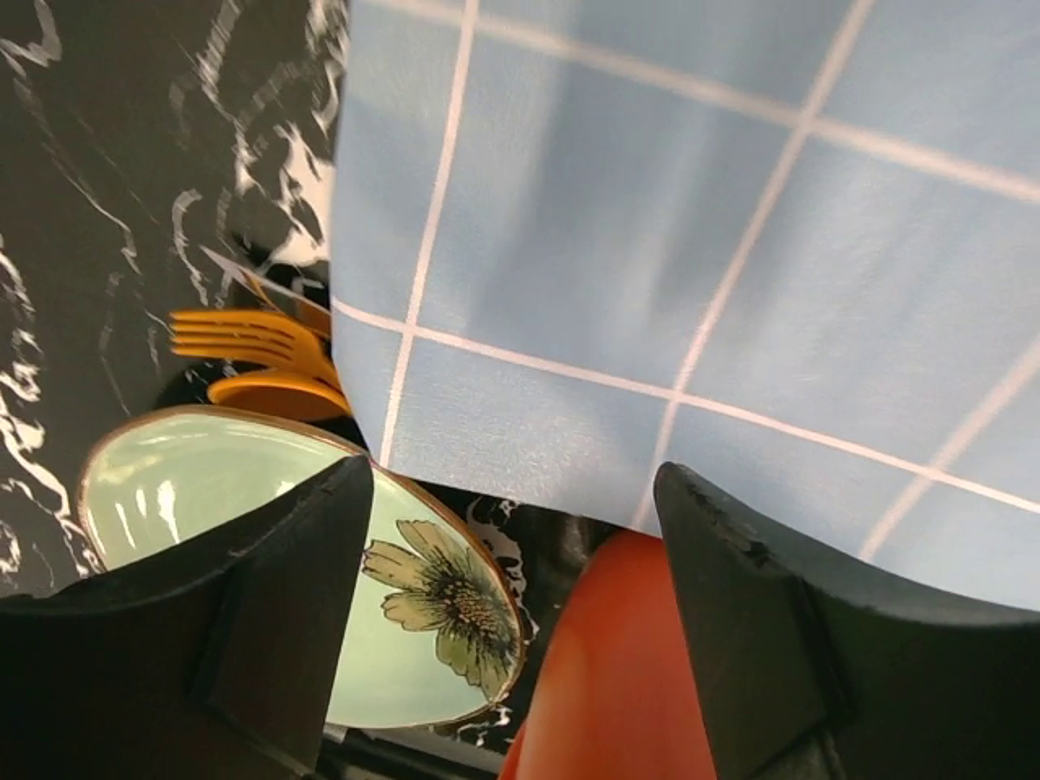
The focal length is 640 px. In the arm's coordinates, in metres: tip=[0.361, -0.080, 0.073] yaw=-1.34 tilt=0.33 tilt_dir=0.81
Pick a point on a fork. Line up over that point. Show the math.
Fork: pixel (268, 340)
Spot straight below the gripper: (547, 370)
Error right in the picture: about -0.097 m
Error up in the picture: about -0.006 m (as if seen from straight overhead; perspective puts the point's pixel above the landing spot)
Picture right, in the arm's axes = (cos(yaw), sin(yaw)) = (cos(-1.34), sin(-1.34)) = (0.229, -0.973)
Picture up, in the arm's axes = (-sin(yaw), cos(yaw)) = (0.973, 0.229)
Move = error right * picture right + error up * picture up = -0.097 * (0.229, -0.973) + (-0.006) * (0.973, 0.229) = (-0.028, 0.093) m
New position = tip + move = (0.361, -0.080) + (-0.028, 0.093) = (0.333, 0.013) m
Distance to move = sqrt((-0.028)^2 + 0.093^2) = 0.097 m
Lined up already (within 0.02 m)? 0.097 >= 0.02, so no
